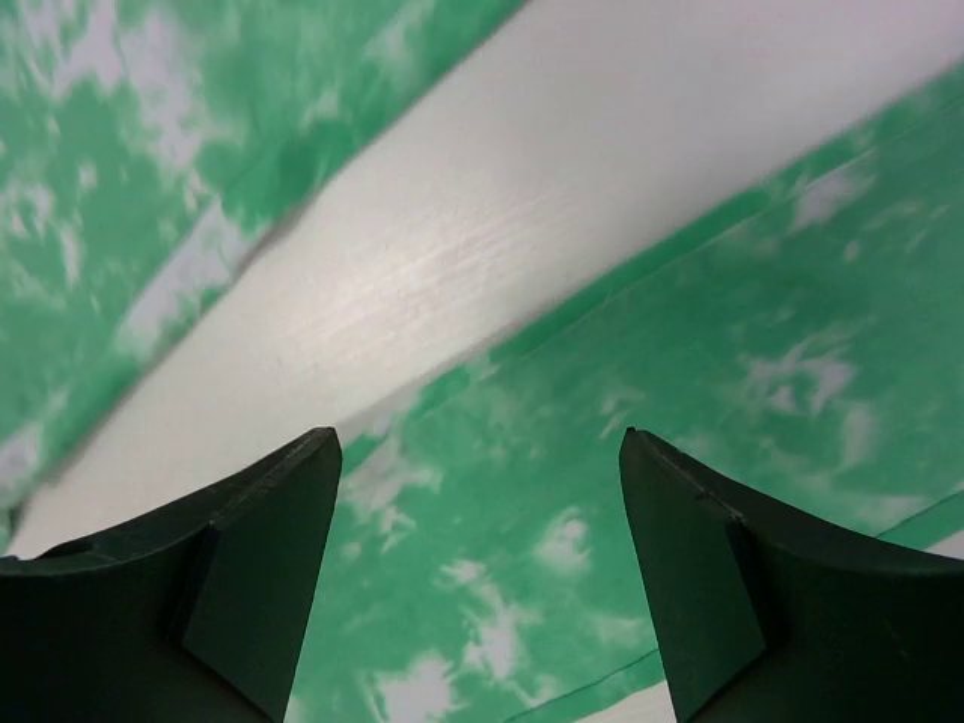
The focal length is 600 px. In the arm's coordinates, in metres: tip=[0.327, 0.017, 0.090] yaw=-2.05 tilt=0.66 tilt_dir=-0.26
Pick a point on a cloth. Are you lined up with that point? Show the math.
Cloth: at (169, 124)
Spot straight below the gripper: (517, 364)
Gap right in the picture ~ -0.141 m
Gap up in the picture ~ 0.097 m
Picture right, in the arm's axes = (cos(yaw), sin(yaw)) = (cos(-2.05), sin(-2.05)) = (-0.461, -0.887)
Picture up, in the arm's axes = (-sin(yaw), cos(yaw)) = (0.887, -0.461)
Move = gap right * picture right + gap up * picture up = -0.141 * (-0.461, -0.887) + 0.097 * (0.887, -0.461) = (0.151, 0.080) m
Target = tip + move = (0.327, 0.017) + (0.151, 0.080) = (0.478, 0.097) m
Length of the move = sqrt(0.151**2 + 0.080**2) = 0.171 m
Lined up (within 0.02 m)? 0.171 >= 0.02, so no
